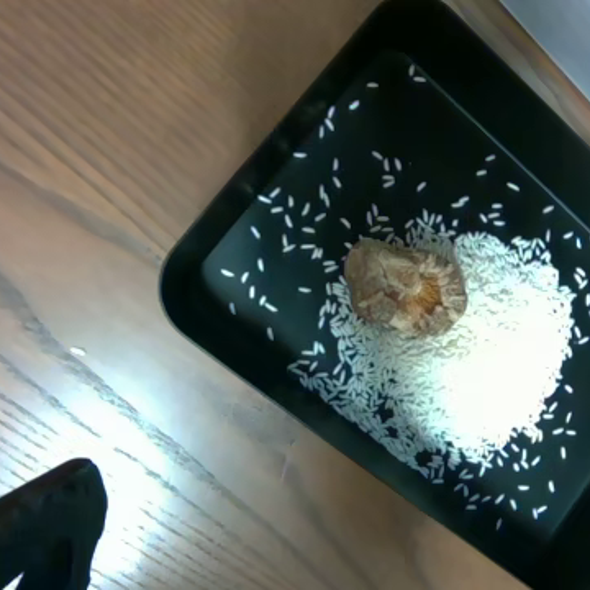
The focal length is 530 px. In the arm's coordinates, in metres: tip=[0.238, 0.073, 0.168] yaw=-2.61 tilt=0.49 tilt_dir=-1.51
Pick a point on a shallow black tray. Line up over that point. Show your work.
Shallow black tray: pixel (462, 115)
Spot straight below the gripper: (270, 356)
Error right in the image ~ 0.100 m
Error up in the image ~ 0.126 m
Image right, in the arm's axes = (cos(yaw), sin(yaw)) = (cos(-2.61), sin(-2.61)) = (-0.862, -0.507)
Image up, in the arm's axes = (-sin(yaw), cos(yaw)) = (0.507, -0.862)
Move = error right * image right + error up * image up = 0.100 * (-0.862, -0.507) + 0.126 * (0.507, -0.862) = (-0.022, -0.159) m
Target = tip + move = (0.238, 0.073) + (-0.022, -0.159) = (0.216, -0.086) m
Length of the move = sqrt((-0.022)**2 + (-0.159)**2) = 0.161 m
Lined up before moving (within 0.02 m)? 0.161 >= 0.02, so no
